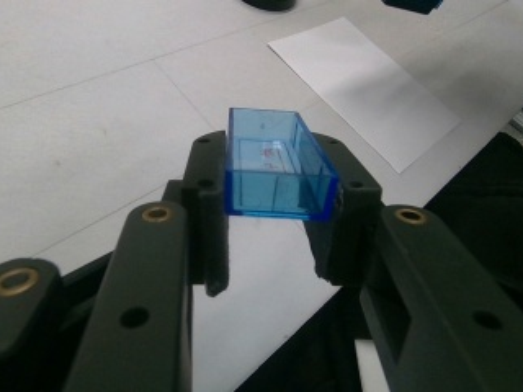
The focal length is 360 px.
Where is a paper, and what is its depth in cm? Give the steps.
Position in the image: (386, 105)
Edge pixels: (310, 30), (429, 146)
Apparent size = √((429 - 310)² + (146 - 30)²) = 166 px
Physical size ≈ 14.6 cm
Depth = focal length · physical size / apparent size = 360 · 14.6 / 166 = 31.7 cm
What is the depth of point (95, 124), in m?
0.21
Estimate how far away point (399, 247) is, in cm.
7.0
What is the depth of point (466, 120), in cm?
31.3
